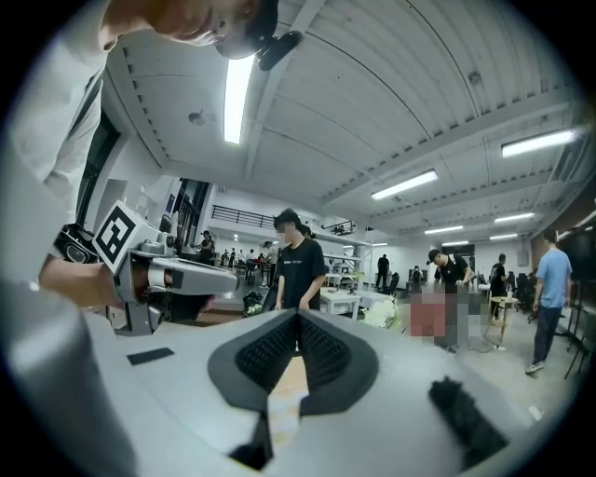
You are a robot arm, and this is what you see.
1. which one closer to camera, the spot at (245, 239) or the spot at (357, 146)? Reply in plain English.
Of the spot at (357, 146) and the spot at (245, 239), the one nearer the lens is the spot at (357, 146).
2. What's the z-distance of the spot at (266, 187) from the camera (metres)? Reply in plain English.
From the viewpoint of this photo, the spot at (266, 187) is 3.14 m away.
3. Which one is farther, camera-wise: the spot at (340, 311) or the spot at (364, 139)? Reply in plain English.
Comparing how far the spot at (340, 311) and the spot at (364, 139) are from the camera, the farther is the spot at (340, 311).
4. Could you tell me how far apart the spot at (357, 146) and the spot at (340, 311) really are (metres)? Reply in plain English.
distance from the spot at (357, 146) to the spot at (340, 311) is roughly 3.46 m
